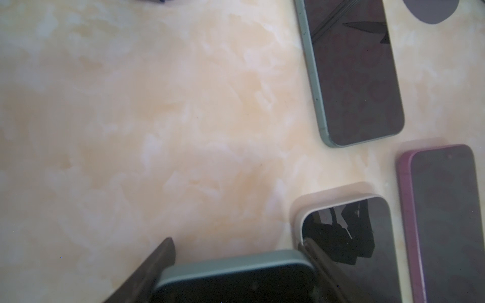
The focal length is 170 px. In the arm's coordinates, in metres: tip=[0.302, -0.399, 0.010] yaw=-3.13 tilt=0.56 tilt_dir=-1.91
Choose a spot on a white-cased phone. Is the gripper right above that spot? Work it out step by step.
White-cased phone: at (380, 236)
Going straight down, the gripper lands at: (232, 243)
Gap right in the picture ≈ 0.098 m
Gap up in the picture ≈ -0.001 m
Picture right, in the arm's axes = (cos(yaw), sin(yaw)) = (cos(-3.13), sin(-3.13)) = (-1.000, -0.012)
Picture up, in the arm's axes = (-sin(yaw), cos(yaw)) = (0.012, -1.000)
Move = gap right × picture right + gap up × picture up = 0.098 × (-1.000, -0.012) + (-0.001) × (0.012, -1.000) = (-0.098, 0.000) m
New position = tip + move = (0.302, -0.399) + (-0.098, 0.000) = (0.204, -0.399) m
Length of the move = √((-0.098)² + 0.000²) = 0.098 m
Lined up (within 0.02 m)? 0.098 ≥ 0.02, so no
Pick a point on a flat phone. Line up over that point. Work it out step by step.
Flat phone: at (354, 73)
Going straight down, the gripper lands at: (232, 243)
Gap right in the picture ≈ 0.083 m
Gap up in the picture ≈ 0.100 m
Picture right, in the arm's axes = (cos(yaw), sin(yaw)) = (cos(-3.13), sin(-3.13)) = (-1.000, -0.012)
Picture up, in the arm's axes = (-sin(yaw), cos(yaw)) = (0.012, -1.000)
Move = gap right × picture right + gap up × picture up = 0.083 × (-1.000, -0.012) + 0.100 × (0.012, -1.000) = (-0.082, -0.101) m
New position = tip + move = (0.302, -0.399) + (-0.082, -0.101) = (0.220, -0.500) m
Length of the move = √((-0.082)² + (-0.101)²) = 0.130 m
Lined up to begin with (within 0.02 m)? 0.130 ≥ 0.02, so no
